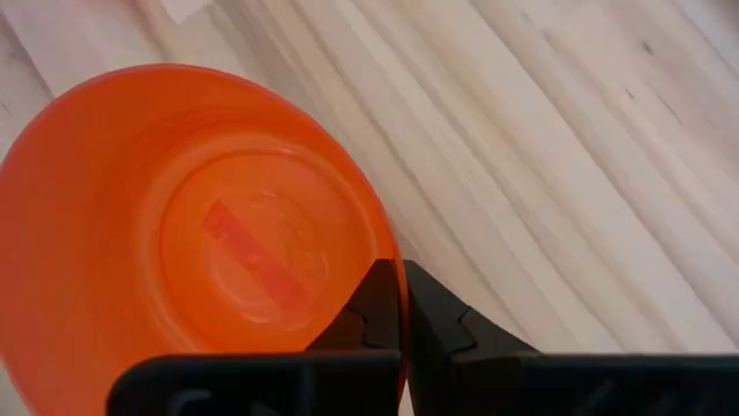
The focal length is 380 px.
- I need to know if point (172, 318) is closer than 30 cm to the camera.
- Yep.
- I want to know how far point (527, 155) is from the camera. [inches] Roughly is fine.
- 9 in.
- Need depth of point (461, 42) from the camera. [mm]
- 233 mm.
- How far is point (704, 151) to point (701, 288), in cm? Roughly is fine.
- 8 cm.
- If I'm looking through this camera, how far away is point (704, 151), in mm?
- 216 mm.
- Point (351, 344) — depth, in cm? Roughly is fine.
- 6 cm.
